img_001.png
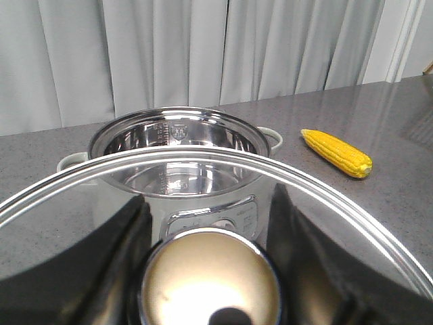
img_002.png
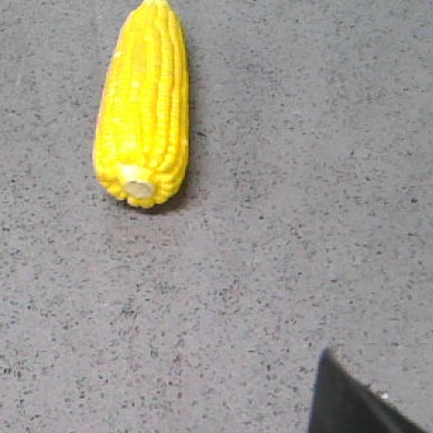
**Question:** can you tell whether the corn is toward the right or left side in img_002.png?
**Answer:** left

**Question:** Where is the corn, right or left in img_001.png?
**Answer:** right

